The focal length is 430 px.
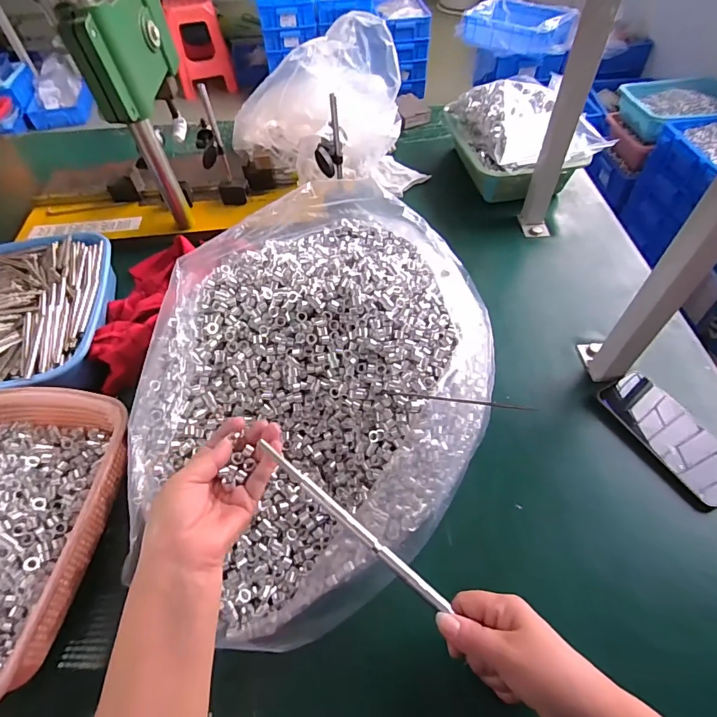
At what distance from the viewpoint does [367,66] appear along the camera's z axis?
727 mm

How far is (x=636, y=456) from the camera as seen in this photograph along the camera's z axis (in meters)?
0.486

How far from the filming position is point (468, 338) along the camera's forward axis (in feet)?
1.570

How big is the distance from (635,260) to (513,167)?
9.26 inches

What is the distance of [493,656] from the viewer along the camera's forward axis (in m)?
0.327

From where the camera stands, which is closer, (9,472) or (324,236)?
(9,472)

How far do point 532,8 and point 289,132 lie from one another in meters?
1.639

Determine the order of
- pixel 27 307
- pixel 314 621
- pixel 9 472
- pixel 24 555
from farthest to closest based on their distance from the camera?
pixel 27 307, pixel 9 472, pixel 24 555, pixel 314 621

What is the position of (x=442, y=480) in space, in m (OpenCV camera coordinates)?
(0.085, 0.123, 0.438)

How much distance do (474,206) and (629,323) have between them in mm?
388

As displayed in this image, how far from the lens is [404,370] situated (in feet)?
1.519

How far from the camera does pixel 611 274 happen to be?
0.650m

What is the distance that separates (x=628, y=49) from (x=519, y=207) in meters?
1.489

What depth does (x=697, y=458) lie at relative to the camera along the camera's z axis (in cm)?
45.4

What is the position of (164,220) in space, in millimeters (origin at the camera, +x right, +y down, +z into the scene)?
(-348, -246, 777)

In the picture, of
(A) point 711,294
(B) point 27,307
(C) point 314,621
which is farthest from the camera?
(A) point 711,294

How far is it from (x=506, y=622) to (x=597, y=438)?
0.253 meters

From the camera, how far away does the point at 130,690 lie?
293mm

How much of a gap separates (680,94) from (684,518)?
58.45 inches

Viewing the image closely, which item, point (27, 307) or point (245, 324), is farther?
point (27, 307)

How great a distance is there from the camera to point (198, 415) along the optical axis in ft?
1.492

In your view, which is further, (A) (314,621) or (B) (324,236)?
(B) (324,236)

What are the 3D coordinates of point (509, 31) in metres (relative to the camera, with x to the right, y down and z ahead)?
(0.590, -1.277, 1.696)
